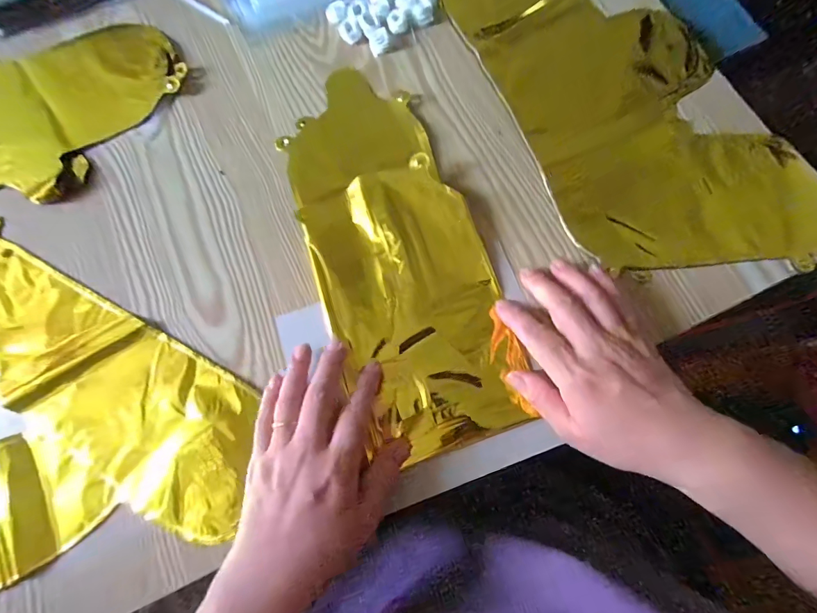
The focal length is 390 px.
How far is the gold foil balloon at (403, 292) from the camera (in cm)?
31.9
